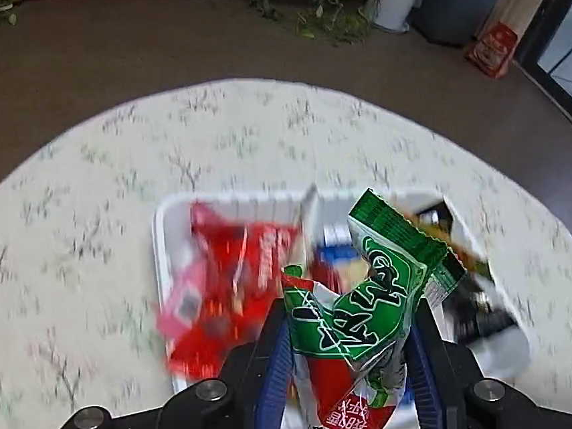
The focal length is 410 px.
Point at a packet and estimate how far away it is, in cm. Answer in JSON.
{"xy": [348, 340], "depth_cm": 9.8}
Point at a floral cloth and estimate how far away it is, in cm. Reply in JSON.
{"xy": [32, 326], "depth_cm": 21.5}
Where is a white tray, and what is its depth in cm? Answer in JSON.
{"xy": [504, 353], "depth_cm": 32.4}
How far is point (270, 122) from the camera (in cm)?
43.7
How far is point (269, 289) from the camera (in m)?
0.239
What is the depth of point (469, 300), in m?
0.321
